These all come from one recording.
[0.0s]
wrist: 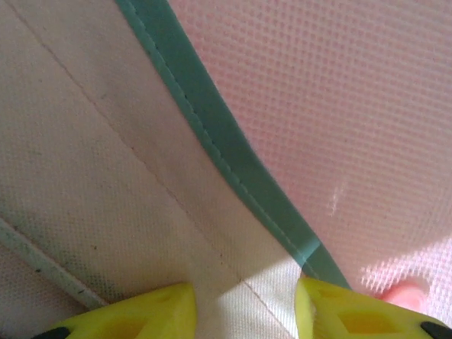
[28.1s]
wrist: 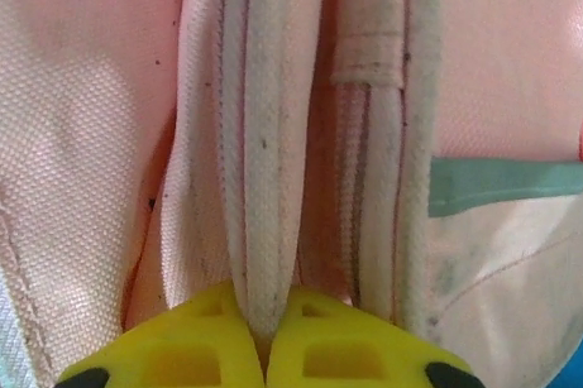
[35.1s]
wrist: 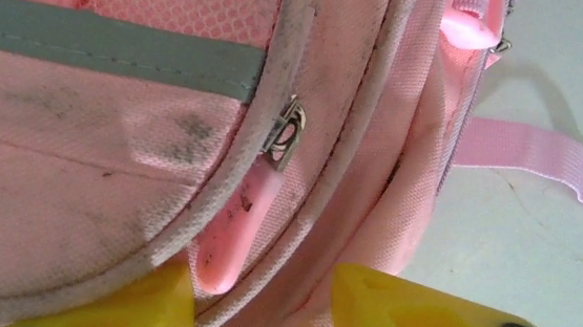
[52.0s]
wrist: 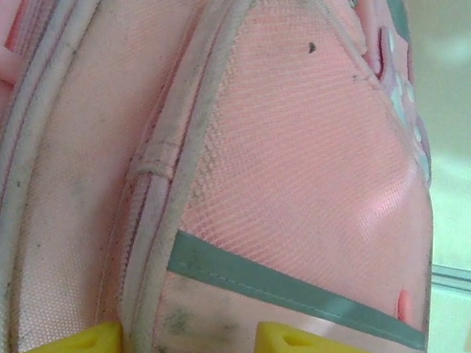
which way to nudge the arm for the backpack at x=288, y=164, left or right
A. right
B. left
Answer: A. right
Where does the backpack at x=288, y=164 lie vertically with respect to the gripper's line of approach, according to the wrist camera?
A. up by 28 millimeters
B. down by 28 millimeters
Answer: A. up by 28 millimeters
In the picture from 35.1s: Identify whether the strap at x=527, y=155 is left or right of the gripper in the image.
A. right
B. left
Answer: A. right
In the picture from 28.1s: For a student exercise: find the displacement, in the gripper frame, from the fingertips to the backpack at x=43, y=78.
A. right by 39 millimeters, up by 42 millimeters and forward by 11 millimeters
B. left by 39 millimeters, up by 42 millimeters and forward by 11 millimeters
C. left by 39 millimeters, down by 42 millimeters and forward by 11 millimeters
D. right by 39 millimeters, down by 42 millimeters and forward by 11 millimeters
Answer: B. left by 39 millimeters, up by 42 millimeters and forward by 11 millimeters
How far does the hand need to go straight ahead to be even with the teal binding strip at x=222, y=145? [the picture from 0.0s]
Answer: 9 millimeters
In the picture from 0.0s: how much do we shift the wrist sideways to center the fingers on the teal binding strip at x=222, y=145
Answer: left by 6 millimeters
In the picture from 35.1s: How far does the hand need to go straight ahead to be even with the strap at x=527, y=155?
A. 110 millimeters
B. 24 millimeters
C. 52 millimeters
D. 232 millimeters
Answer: A. 110 millimeters
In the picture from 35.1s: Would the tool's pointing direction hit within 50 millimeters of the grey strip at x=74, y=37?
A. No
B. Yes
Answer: A. No
